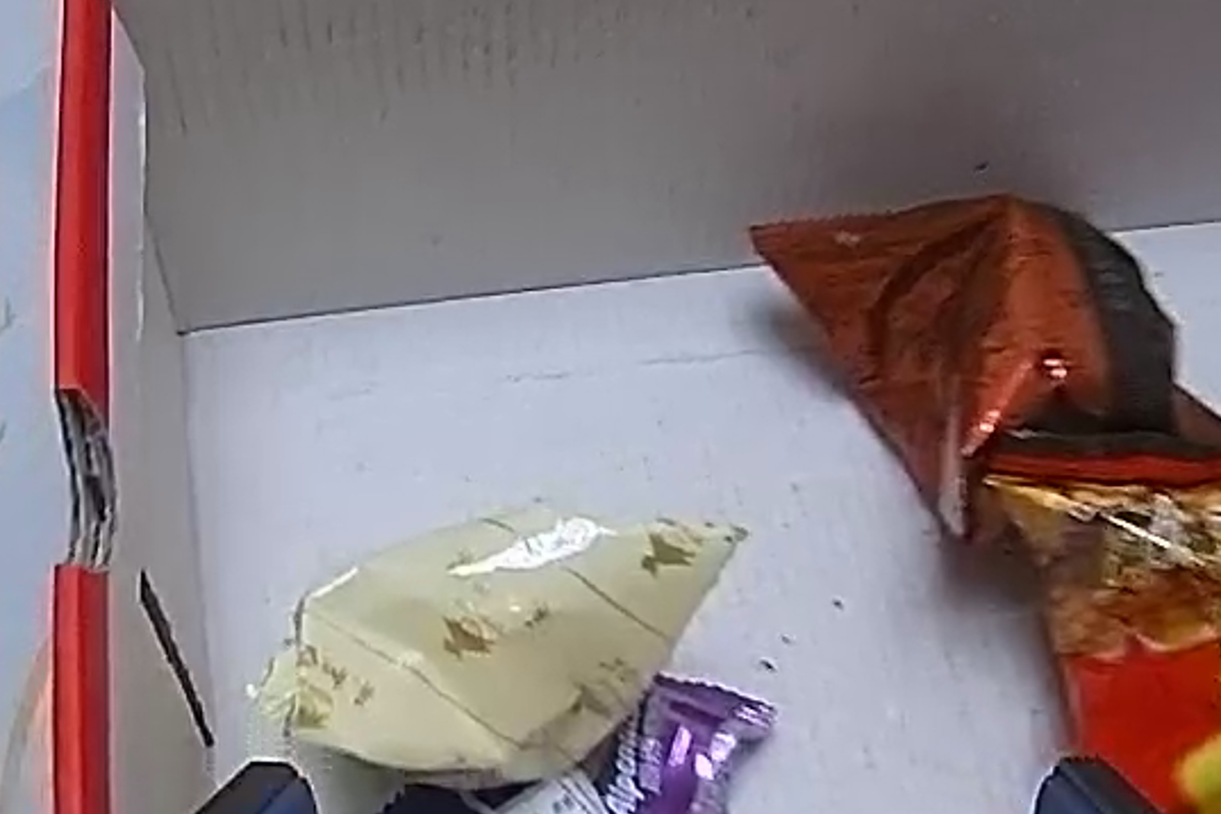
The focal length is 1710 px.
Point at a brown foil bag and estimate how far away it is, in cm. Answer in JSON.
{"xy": [978, 319], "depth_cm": 31.4}
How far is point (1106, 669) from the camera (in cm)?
29.5
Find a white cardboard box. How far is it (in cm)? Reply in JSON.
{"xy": [719, 60], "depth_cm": 33.1}
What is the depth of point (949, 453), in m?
0.31
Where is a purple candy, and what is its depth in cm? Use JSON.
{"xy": [683, 749], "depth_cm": 30.4}
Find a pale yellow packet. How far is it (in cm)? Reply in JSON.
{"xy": [492, 637], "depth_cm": 26.5}
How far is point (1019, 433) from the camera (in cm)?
30.0
